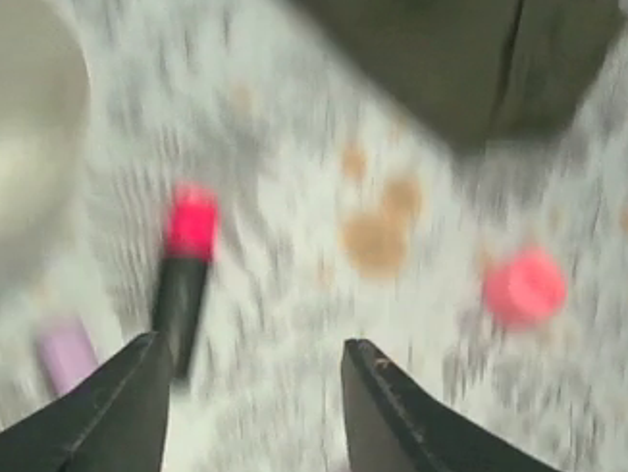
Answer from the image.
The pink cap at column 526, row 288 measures 2 in across.
